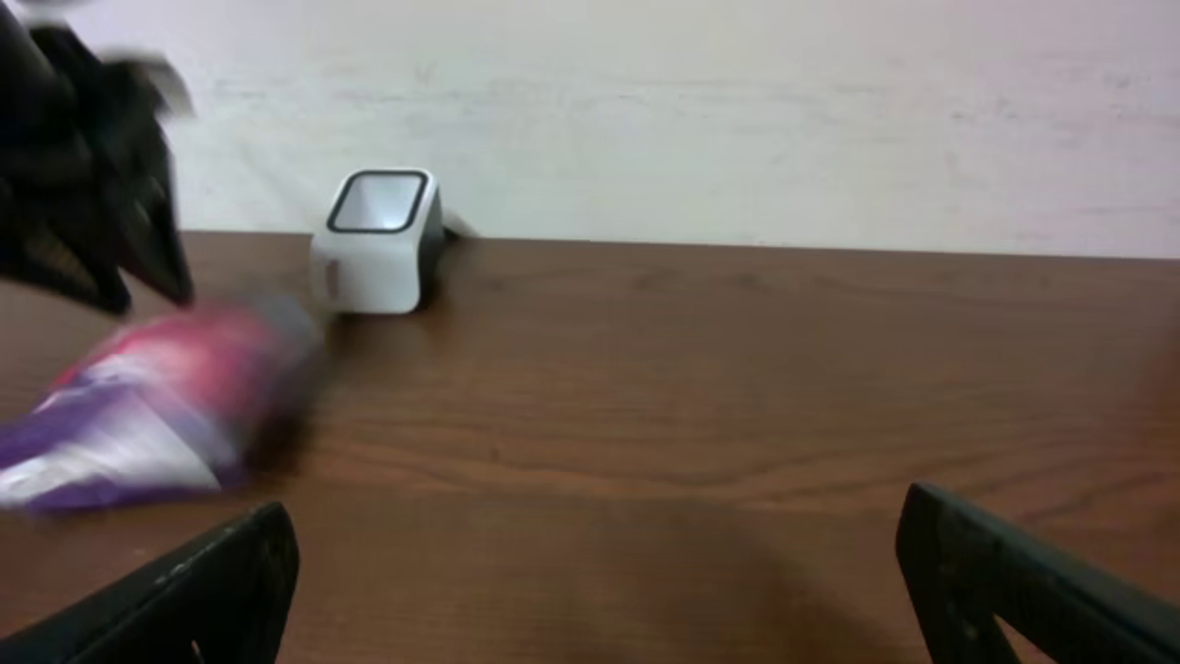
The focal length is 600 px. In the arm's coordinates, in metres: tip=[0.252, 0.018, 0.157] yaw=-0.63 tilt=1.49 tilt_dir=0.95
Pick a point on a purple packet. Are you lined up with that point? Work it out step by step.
Purple packet: at (137, 434)
Going straight down, the gripper lands: below the image
Error right in the image ≈ -0.222 m
Error up in the image ≈ 0.160 m
Image right, in the arm's axes = (cos(yaw), sin(yaw)) = (cos(-0.63), sin(-0.63)) = (0.808, -0.589)
Image up, in the arm's axes = (-sin(yaw), cos(yaw)) = (0.589, 0.808)
Move = error right × image right + error up × image up = -0.222 × (0.808, -0.589) + 0.160 × (0.589, 0.808) = (-0.085, 0.260) m
New position = tip + move = (0.252, 0.018) + (-0.085, 0.260) = (0.167, 0.278) m
Distance to move = √((-0.085)² + 0.260²) = 0.274 m
Lined up (within 0.02 m)? 0.274 ≥ 0.02, so no
